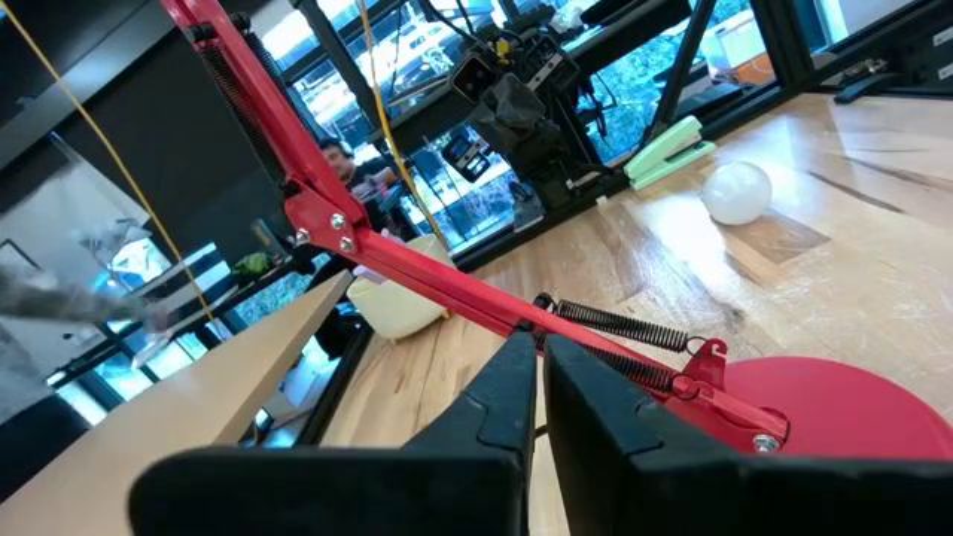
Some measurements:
left or right the bulb near [736, 191] - right
the bulb near [736, 191] distance along gripper axis - 0.352 meters
